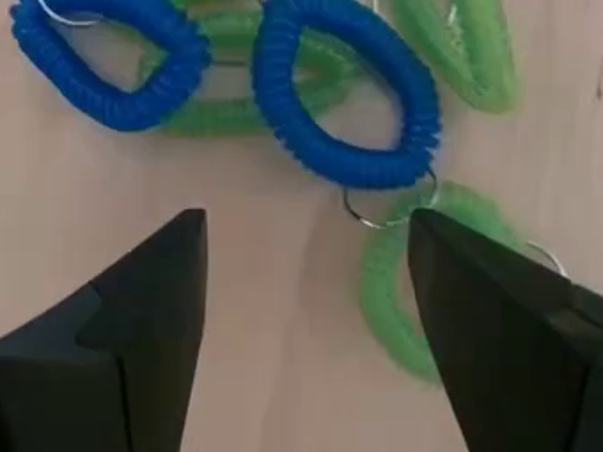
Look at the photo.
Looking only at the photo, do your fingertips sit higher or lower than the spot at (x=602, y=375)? Higher
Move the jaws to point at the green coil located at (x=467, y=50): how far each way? Right by 5 cm; up by 3 cm
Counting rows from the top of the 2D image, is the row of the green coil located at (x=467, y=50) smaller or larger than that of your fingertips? Smaller
